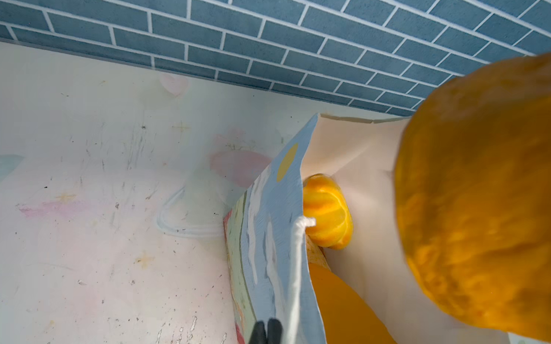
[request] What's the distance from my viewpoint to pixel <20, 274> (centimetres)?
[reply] 28.5
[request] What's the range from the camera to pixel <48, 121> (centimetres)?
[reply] 37.6
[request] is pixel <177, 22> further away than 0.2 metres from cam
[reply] yes
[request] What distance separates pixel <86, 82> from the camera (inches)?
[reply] 16.8
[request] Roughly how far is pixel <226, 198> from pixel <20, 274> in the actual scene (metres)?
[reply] 0.273
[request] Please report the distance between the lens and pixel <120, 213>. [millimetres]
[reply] 353
